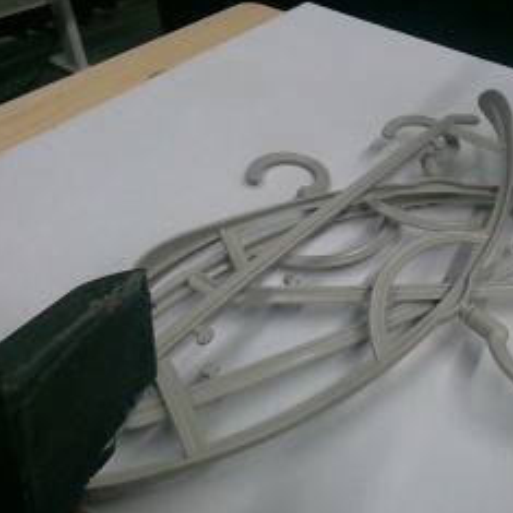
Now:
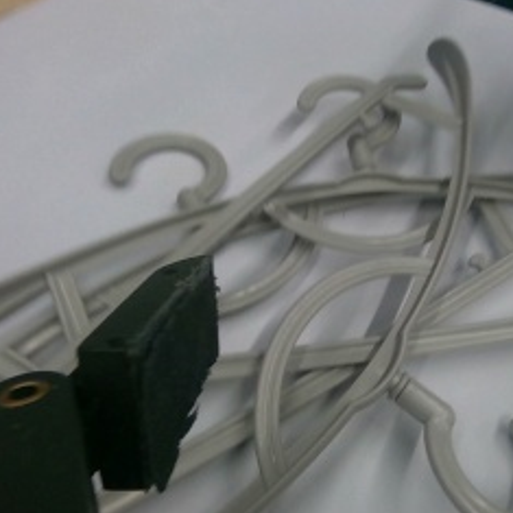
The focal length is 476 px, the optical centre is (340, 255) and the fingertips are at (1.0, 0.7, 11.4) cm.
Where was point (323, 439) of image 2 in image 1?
[416, 338]
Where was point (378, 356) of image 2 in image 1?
[451, 294]
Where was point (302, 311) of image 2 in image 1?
[398, 258]
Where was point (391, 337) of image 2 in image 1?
[461, 280]
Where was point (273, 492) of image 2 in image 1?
[383, 366]
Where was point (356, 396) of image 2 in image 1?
[438, 312]
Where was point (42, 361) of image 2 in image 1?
[221, 281]
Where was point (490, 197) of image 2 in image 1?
out of view
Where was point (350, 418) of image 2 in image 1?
[434, 328]
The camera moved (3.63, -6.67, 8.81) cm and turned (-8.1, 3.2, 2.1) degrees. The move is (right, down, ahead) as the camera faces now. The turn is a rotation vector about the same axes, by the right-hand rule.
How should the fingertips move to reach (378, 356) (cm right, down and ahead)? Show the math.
Same point in image 1: (451, 294)
Lens distortion: small
Corrected for the turn = (451, 294) rotated by (8.1, -3.2, -2.1) degrees = (423, 223)
Disparity in y = 223 - 356 = -133 px
Pixels from centre = 223 - 255 = -32 px
Depth = (focal length * move down - pixels from centre * move ahead) / disparity = (476 * (-6.67) - (-32) * 8.81) / (-133) = (-3174.92 - (-281.92)) / (-133) = -2893 / (-133) = 21.8 cm
Right of the camera = (x - centre x) * depth / focal length = (378 - 340) * 21.8 / 476 = 1.7 cm
Down from the camera = (y - centre y) * depth / focal length = (356 - 255) * 21.8 / 476 = 4.6 cm
Offset = (right, down, depth) - fingertips = (1.7, 4.6, 21.8) - (1.0, 0.7, 11.4) = (0.7, 3.9, 10.4) cm
Would closing now pinch that exact spot? no
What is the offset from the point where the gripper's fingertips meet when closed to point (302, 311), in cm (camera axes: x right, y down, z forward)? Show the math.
Same point in image 1: (398, 258)
Lens distortion: small
Corrected for the turn = (398, 258) rotated by (8.1, -3.2, -2.1) degrees = (370, 189)
Disparity in y = 189 - 311 = -122 px
Pixels from centre = 189 - 255 = -66 px
Depth = (focal length * move down - pixels from centre * move ahead) / disparity = (476 * (-6.67) - (-66) * 8.81) / (-122) = (-3174.92 - (-581.46)) / (-122) = -2593.46 / (-122) = 21.3 cm
Right of the camera = (x - centre x) * depth / focal length = (302 - 340) * 21.3 / 476 = -1.7 cm
Down from the camera = (y - centre y) * depth / focal length = (311 - 255) * 21.3 / 476 = 2.5 cm
Offset = (right, down, depth) - fingertips = (-1.7, 2.5, 21.3) - (1.0, 0.7, 11.4) = (-2.7, 1.8, 9.9) cm
Would closing now pinch that exact spot? no
